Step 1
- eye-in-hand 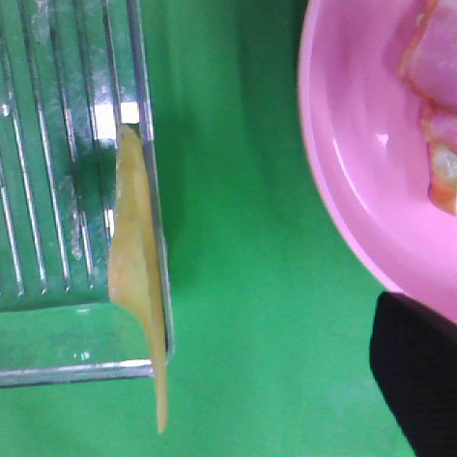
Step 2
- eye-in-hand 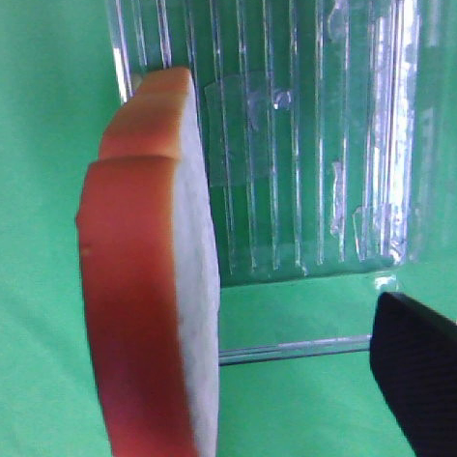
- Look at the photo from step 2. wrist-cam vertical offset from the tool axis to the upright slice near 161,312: 2cm up
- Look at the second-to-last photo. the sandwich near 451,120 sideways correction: 10cm right
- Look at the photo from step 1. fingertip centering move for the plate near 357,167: 7cm right / 2cm up
